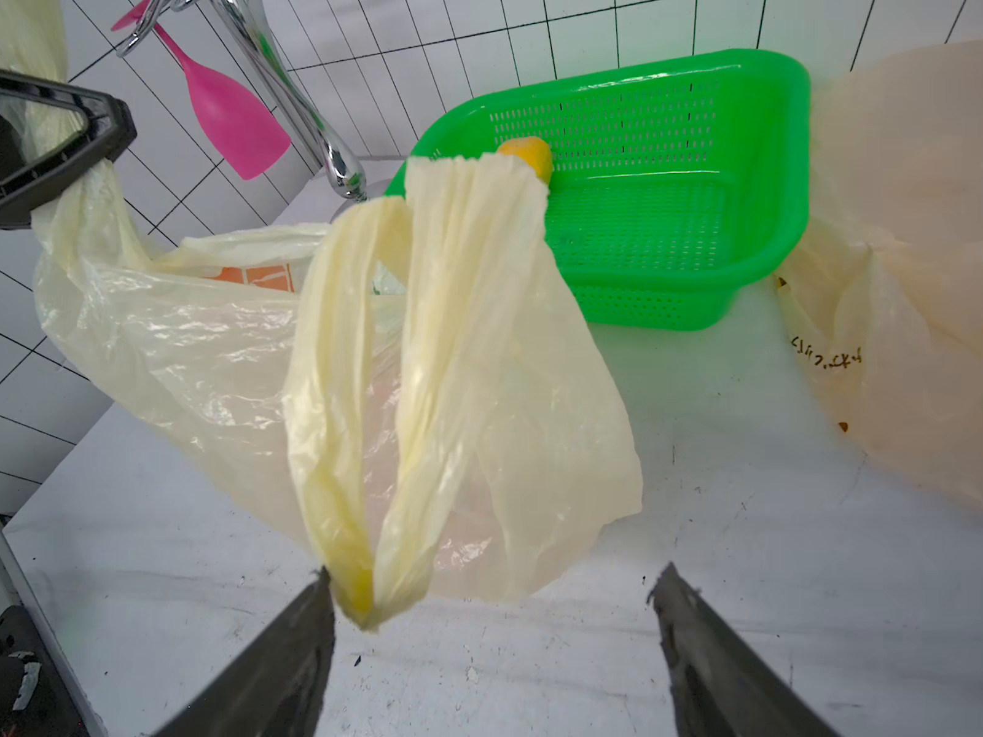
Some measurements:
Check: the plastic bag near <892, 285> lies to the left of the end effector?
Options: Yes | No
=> No
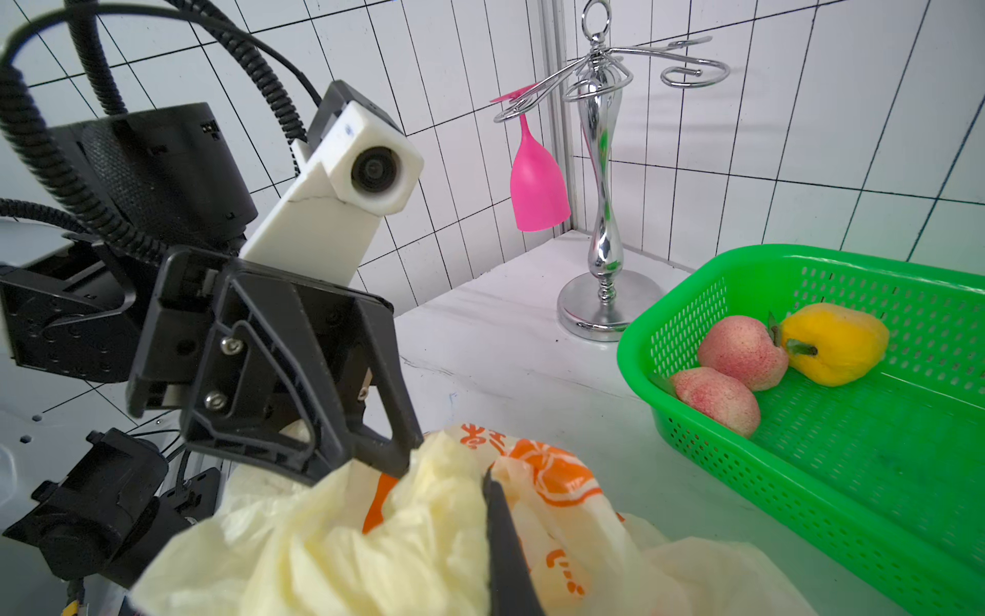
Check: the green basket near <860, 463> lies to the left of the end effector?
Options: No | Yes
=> No
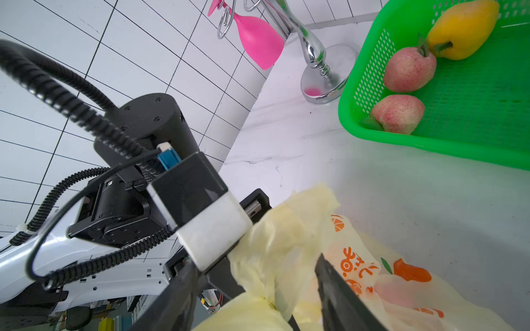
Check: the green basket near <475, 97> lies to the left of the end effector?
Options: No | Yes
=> No
